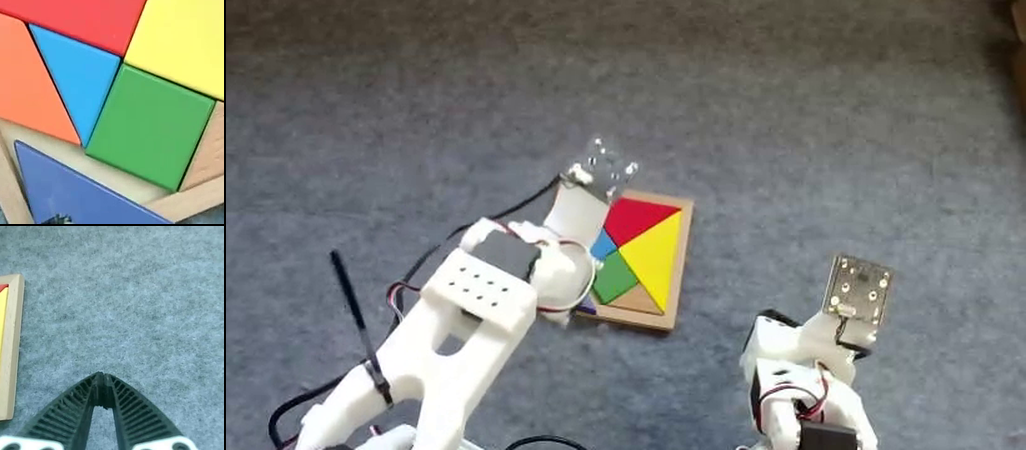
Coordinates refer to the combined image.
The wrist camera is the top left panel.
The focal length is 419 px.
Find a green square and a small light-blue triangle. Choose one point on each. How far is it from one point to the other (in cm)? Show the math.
Green square: at (150, 127), depth ≈ 14.7 cm
Small light-blue triangle: at (81, 76), depth ≈ 14.8 cm
Offset across the image ≈ 3.0 cm
Depth offset = 14.8 - 14.7 = 0.1 cm
Distance = √(offset across the image² + depth offset²) = √(3.0² + 0.1²) = 3.0 cm
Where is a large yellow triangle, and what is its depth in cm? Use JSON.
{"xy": [215, 29], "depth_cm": 14.4}
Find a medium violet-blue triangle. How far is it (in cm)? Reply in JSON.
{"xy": [77, 201], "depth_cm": 14.9}
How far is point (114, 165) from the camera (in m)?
0.150
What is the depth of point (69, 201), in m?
0.150
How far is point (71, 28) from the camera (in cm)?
14.7
